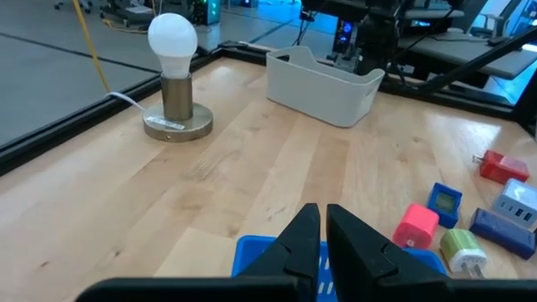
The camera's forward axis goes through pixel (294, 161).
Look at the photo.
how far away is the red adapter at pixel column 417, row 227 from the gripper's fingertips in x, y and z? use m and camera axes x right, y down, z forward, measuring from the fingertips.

(0.111, 0.045, 0.182)

